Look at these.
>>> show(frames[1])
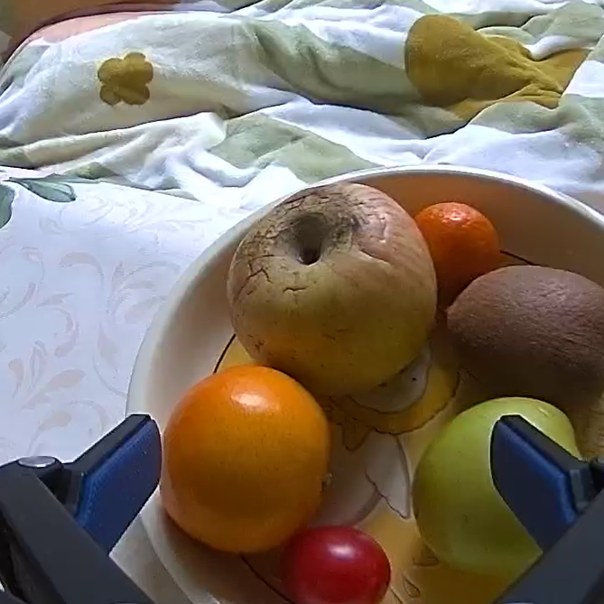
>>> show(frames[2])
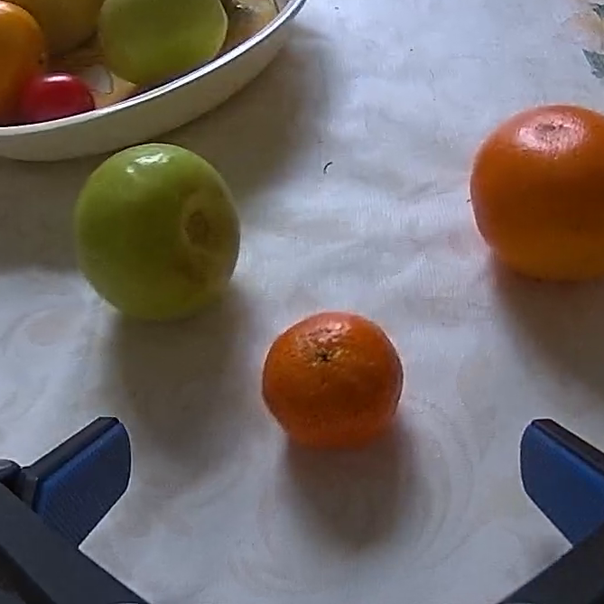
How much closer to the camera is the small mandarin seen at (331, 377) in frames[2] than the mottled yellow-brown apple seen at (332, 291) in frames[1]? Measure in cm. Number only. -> 4.2
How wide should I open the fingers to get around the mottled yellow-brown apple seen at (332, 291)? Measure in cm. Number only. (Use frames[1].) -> 6.7
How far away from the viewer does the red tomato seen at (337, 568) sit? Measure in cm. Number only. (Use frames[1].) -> 17.9
